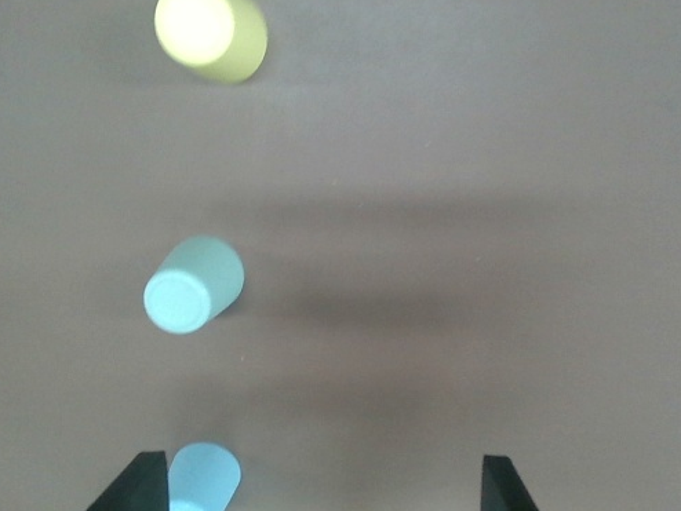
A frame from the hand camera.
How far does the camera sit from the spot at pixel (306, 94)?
0.475m.
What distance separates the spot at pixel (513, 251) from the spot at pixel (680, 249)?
0.161m.
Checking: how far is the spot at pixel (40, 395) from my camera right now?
0.569m.
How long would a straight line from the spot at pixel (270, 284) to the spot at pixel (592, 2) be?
0.378m.
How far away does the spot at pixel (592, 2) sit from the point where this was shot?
0.442m.
